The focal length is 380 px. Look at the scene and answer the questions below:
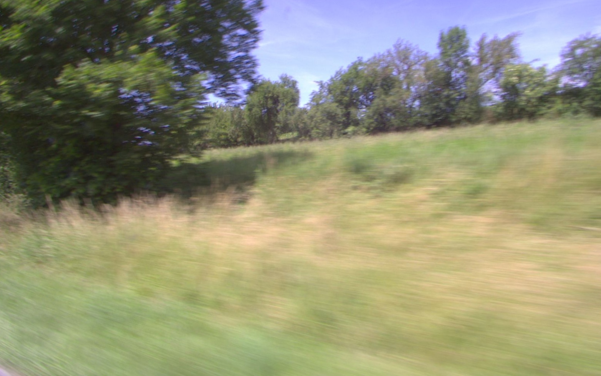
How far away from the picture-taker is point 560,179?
685 centimetres

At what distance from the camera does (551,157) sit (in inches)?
269

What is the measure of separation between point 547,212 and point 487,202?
1033 millimetres

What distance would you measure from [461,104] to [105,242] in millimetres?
26354

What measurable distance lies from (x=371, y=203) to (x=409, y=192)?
0.89m

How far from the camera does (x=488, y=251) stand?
5257 millimetres

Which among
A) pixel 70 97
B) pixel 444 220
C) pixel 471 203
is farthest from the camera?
pixel 70 97

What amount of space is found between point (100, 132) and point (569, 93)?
2605 centimetres

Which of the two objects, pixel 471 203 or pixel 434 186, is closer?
pixel 471 203

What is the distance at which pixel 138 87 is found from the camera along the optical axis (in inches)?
309

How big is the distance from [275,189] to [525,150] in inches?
251

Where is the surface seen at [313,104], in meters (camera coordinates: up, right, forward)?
(7.66, 1.31, 36.01)

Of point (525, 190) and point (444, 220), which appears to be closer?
point (444, 220)

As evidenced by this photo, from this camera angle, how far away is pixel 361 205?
8442 mm

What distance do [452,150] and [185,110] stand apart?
7.28m

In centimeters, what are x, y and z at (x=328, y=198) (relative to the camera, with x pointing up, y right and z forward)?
(-24, 67, 883)

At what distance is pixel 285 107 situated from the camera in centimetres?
4109

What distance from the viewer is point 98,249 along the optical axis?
22.6 feet

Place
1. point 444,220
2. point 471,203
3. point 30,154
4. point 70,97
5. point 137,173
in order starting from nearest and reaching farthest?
point 444,220 < point 471,203 < point 70,97 < point 137,173 < point 30,154

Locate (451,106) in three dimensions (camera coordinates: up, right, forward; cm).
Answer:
(580, 1117, 2722)

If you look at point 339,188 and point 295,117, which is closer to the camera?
point 339,188

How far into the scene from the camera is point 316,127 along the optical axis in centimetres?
3451

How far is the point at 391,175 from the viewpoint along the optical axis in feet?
29.7
